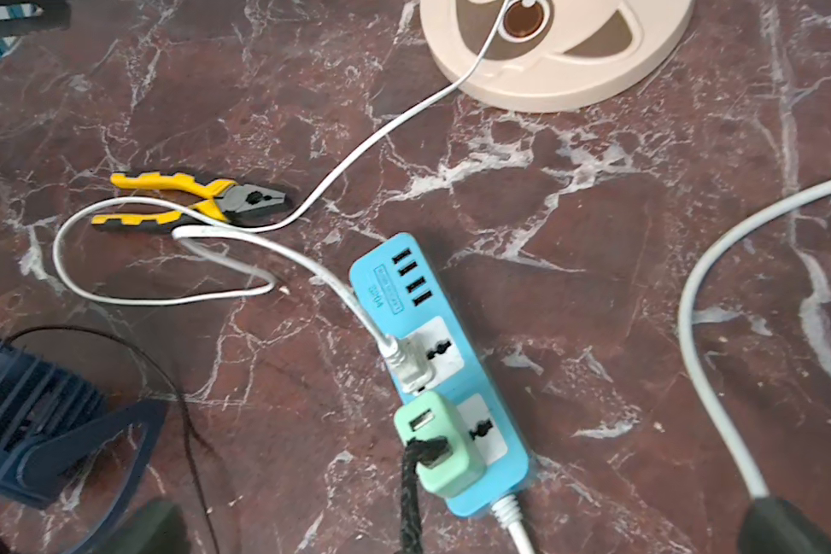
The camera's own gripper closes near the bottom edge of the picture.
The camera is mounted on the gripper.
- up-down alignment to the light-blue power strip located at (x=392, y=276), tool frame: down by 11.8 cm
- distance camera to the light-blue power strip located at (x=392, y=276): 36.8 cm
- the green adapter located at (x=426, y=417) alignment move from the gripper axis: left by 1.8 cm / down by 12.3 cm
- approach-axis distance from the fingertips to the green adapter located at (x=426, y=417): 14.0 cm
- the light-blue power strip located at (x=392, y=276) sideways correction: left by 4.6 cm
